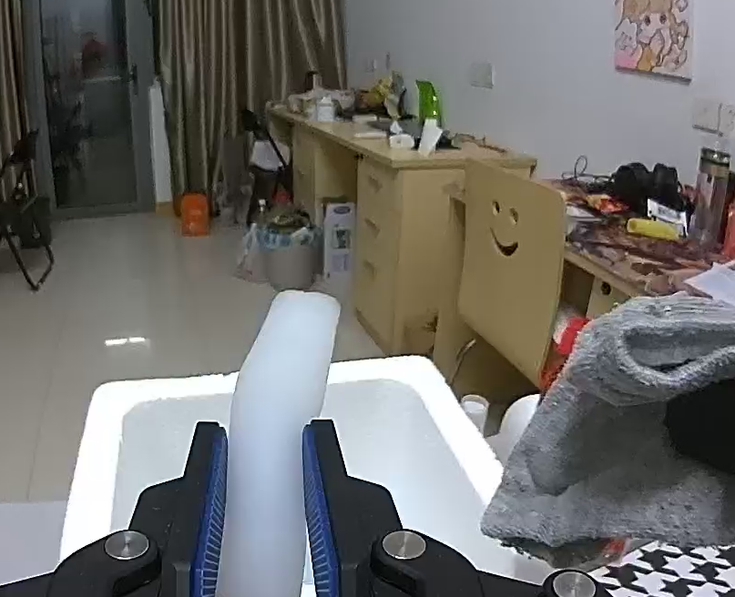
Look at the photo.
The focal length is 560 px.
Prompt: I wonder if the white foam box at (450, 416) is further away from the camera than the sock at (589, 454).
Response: Yep.

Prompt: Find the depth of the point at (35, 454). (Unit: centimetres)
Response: 138.8 cm.

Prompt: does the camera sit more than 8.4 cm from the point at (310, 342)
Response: Yep.

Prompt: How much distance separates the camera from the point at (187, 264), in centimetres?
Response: 277.2 cm.

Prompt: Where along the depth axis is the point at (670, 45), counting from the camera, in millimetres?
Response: 1268 mm.

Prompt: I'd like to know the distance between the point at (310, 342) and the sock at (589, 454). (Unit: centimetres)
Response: 7.7 cm.

